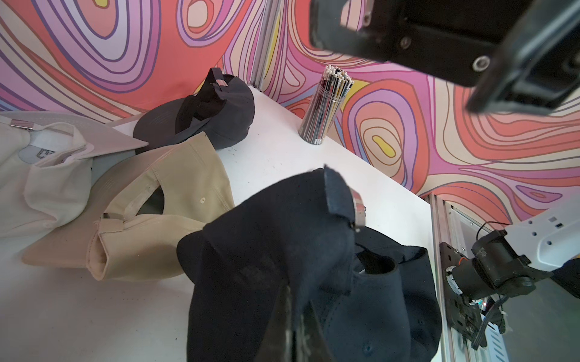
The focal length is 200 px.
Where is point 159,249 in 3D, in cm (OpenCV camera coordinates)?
(-13.0, 6.7, 20.0)

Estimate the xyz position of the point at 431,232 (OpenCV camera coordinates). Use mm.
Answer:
(374, 136, 540)

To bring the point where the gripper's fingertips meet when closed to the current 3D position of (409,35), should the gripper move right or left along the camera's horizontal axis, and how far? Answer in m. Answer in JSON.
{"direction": "right", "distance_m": 0.066}

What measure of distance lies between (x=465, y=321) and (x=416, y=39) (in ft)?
1.618

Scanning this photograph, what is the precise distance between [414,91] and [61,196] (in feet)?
2.467

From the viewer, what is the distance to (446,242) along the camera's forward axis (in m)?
0.531

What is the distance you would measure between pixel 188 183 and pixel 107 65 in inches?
11.25

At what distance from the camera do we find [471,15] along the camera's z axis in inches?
3.83

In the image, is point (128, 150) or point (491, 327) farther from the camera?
point (491, 327)

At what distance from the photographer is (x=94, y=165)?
30.5 cm

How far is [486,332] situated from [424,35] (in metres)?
0.540

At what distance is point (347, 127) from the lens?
71.6 cm

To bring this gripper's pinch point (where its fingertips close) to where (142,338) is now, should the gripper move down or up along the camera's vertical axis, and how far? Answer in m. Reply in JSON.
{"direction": "down", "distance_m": 0.115}

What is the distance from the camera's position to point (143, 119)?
0.408 meters

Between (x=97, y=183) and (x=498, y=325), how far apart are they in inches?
30.40

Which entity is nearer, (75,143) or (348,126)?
(75,143)

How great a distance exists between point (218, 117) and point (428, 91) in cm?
56.4

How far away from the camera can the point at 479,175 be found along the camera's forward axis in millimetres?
601

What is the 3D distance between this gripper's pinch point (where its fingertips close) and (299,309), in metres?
0.022

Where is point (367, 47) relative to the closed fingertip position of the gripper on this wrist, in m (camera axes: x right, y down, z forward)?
(0.038, -0.112, 0.007)

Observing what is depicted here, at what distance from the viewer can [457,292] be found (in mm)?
412

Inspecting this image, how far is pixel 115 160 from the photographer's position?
0.323 m

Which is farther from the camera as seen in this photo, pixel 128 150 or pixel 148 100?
pixel 148 100

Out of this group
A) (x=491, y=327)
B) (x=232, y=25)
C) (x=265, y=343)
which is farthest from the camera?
(x=232, y=25)

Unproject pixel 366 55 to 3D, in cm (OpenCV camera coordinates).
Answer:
(3.9, -6.0, 10.5)

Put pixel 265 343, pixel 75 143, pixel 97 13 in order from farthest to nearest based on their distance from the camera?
1. pixel 97 13
2. pixel 75 143
3. pixel 265 343

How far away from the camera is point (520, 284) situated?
1.084 feet
